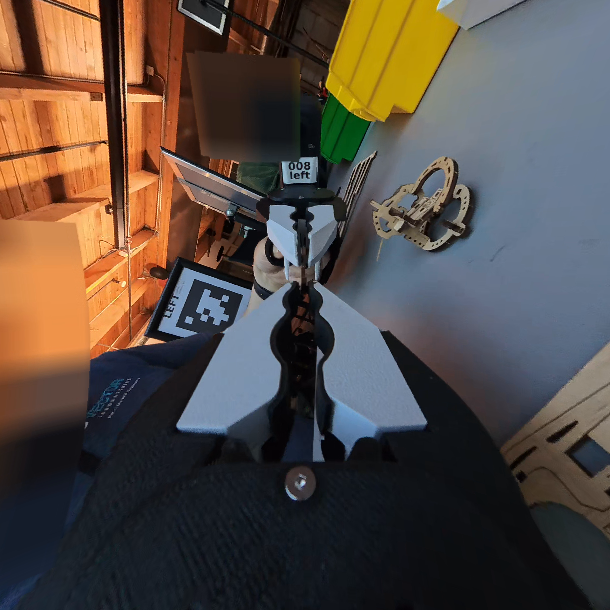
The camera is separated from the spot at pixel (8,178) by 2561 millimeters.
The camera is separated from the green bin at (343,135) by 560 millimeters.
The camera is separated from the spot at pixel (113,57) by 2739 millimeters.
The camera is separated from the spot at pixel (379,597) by 38 millimeters.
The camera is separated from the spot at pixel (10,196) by 2640 millimeters.
